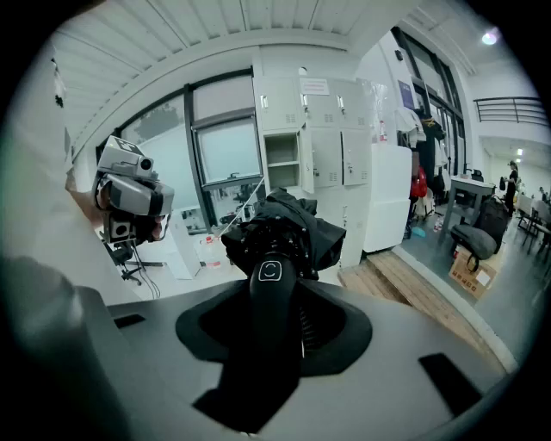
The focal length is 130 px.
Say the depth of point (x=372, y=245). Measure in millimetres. Close to 1083 millimetres.
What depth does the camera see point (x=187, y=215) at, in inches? The depth is 71.5 inches.
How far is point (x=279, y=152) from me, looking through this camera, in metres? 1.220 metres, roughly.
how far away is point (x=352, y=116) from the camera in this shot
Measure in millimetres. Somewhere near 763 millimetres.
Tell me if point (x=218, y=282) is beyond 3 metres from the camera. no
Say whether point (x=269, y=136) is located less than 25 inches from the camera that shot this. no
